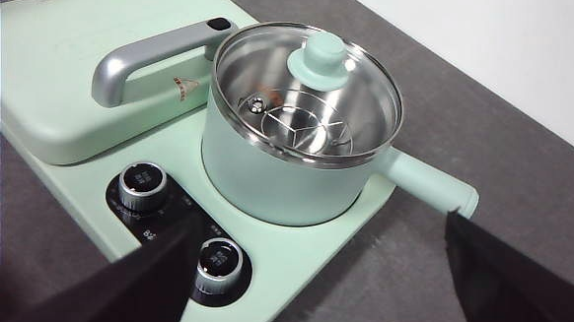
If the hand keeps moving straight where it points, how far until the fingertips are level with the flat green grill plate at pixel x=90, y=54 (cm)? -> 27.5
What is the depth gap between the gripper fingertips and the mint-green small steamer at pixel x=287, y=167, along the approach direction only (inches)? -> 6.9
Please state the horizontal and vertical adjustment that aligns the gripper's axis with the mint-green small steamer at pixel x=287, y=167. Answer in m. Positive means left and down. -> +0.026, +0.071
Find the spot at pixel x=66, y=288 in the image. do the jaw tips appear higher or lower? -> higher
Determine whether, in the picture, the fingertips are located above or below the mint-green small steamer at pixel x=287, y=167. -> below
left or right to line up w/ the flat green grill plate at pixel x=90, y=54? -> left
